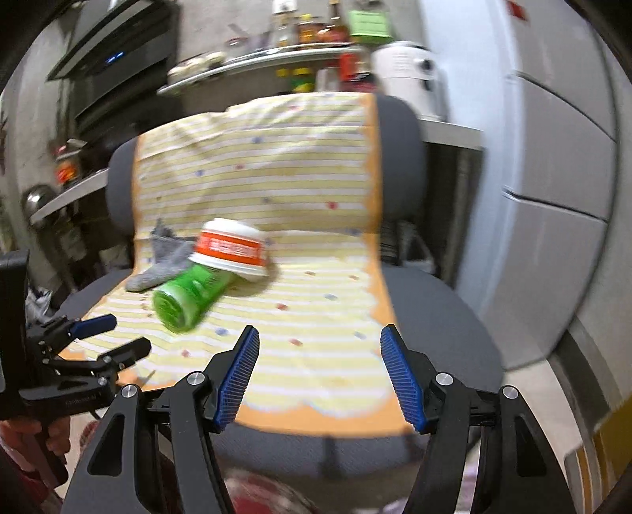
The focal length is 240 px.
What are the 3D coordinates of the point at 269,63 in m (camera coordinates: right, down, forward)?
(-0.176, -0.734, 0.624)

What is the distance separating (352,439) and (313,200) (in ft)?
1.246

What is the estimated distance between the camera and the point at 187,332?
29.0 centimetres

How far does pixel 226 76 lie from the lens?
0.657 meters

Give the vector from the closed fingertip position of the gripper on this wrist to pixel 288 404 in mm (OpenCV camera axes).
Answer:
(-30, 94, 80)

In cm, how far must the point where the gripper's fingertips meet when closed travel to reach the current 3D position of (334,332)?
17.8

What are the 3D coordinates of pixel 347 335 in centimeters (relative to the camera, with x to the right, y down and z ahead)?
(3.6, 8.2, 29.5)

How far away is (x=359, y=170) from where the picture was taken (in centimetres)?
41.5

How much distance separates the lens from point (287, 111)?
39.7 centimetres

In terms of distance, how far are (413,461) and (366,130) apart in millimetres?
495

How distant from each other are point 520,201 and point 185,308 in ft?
2.035

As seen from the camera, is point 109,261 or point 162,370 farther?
point 109,261

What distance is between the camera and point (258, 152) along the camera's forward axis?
40.7cm

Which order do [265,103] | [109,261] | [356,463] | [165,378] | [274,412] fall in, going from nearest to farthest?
1. [356,463]
2. [274,412]
3. [165,378]
4. [265,103]
5. [109,261]

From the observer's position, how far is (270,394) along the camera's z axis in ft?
0.718

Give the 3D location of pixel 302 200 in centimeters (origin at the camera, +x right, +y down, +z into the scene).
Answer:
(-2.9, -12.6, 43.2)

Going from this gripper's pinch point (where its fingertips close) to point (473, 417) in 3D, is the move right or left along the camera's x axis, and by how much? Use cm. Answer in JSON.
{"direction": "right", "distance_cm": 5.1}

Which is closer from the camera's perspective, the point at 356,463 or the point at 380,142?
the point at 356,463

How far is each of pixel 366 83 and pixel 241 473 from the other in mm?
808

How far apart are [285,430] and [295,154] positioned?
42.1 cm

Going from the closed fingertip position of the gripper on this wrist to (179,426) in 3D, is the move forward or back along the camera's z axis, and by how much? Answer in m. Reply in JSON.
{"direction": "back", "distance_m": 0.079}

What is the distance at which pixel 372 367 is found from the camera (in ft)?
0.805

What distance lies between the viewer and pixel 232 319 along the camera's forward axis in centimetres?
32.4

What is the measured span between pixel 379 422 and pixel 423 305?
19.3cm

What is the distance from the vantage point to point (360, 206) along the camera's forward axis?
1.428 feet

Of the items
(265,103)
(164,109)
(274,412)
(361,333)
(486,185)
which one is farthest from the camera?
(164,109)
